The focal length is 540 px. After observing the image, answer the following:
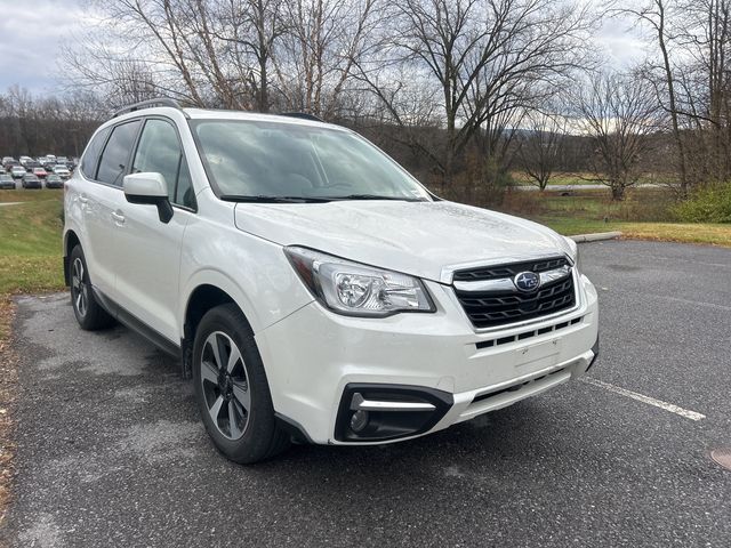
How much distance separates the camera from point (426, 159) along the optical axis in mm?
25828

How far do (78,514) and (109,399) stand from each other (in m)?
1.34

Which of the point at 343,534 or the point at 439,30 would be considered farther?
the point at 439,30

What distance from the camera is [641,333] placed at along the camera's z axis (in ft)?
16.9

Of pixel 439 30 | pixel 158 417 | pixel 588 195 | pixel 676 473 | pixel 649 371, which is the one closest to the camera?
pixel 676 473

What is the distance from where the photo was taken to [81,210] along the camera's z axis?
471cm

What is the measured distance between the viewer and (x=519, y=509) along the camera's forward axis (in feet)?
7.91

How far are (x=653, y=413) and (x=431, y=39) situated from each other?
76.4 ft

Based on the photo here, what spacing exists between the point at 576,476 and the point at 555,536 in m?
0.52

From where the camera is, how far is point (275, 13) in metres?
14.1

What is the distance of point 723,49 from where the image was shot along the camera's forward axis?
2086 cm

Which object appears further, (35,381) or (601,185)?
(601,185)

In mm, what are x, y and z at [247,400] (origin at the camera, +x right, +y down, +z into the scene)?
(-573, 612, 2609)

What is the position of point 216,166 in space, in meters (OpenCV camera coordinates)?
(-0.87, -0.63, 3.14)

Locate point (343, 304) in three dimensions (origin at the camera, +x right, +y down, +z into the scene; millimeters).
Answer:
(-90, 123, 2180)

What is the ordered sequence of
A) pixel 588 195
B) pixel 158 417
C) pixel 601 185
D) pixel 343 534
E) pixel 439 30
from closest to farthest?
pixel 343 534, pixel 158 417, pixel 439 30, pixel 588 195, pixel 601 185

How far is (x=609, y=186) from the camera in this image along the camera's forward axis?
43.1 meters

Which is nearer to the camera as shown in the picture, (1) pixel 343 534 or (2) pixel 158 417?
(1) pixel 343 534

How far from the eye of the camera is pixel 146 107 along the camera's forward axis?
14.0 feet

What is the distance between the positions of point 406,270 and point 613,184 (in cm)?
4248

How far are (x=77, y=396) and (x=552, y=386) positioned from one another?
3052mm

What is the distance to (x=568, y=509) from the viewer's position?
2.41 m

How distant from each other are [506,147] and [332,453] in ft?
110
